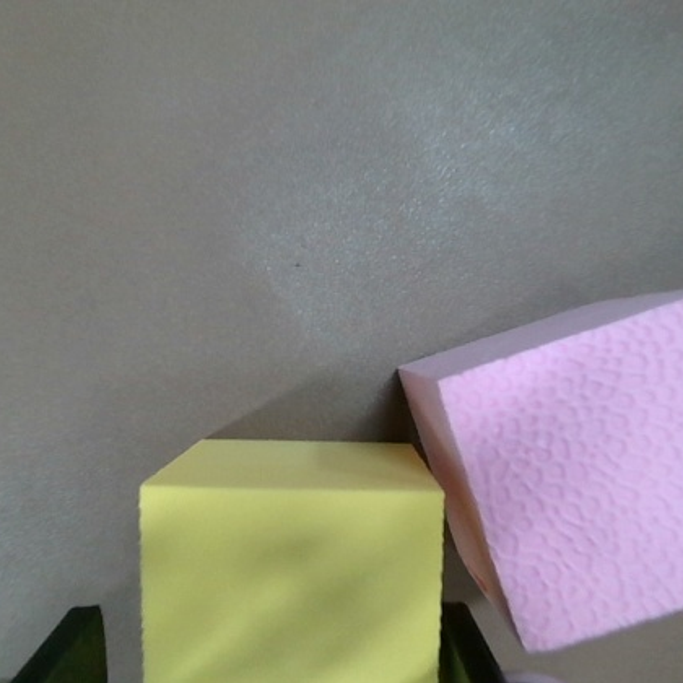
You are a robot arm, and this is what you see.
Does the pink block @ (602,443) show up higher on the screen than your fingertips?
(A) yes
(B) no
A
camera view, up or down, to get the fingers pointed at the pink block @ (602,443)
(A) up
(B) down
A
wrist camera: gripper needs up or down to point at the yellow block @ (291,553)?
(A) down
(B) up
B
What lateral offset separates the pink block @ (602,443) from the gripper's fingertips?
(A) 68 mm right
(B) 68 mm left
A
